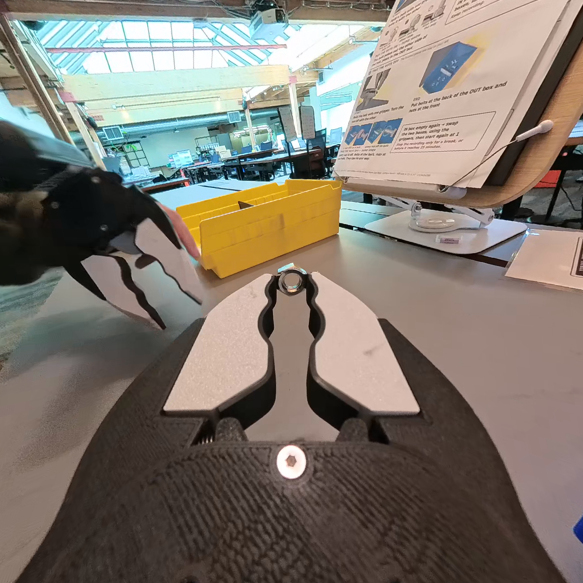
how far away is pixel x=79, y=407 from pixel x=71, y=147
Answer in inches. Use a full sentence.
From pixel x=71, y=147 to pixel x=79, y=407 it is 9 inches.
Next: pixel x=312, y=306 or pixel x=279, y=213, which is closer to the camera? Use a full sentence.
Comparing pixel x=312, y=306 with pixel x=279, y=213, the nearer to the camera is pixel x=312, y=306.
What distance is pixel x=61, y=354 from the camera at? Answer in inches. Use a full sentence.
The camera is separated from pixel x=61, y=354 by 12 inches.
From where this photo was taken, how far away is pixel x=112, y=386? Answer in inches. Use a full sentence.
By my estimate, pixel x=112, y=386 is 10 inches from the camera.
Pixel x=520, y=285 or pixel x=79, y=407: which one is farther away from the camera? Use a full sentence.
Between pixel x=79, y=407 and pixel x=520, y=285, the one that lies farther from the camera is pixel x=520, y=285.
what is distance between pixel x=520, y=285 and pixel x=112, y=386
Answer in inches. Use a full sentence.
In the real scene, pixel x=520, y=285 and pixel x=112, y=386 are separated by 18 inches, point to point.
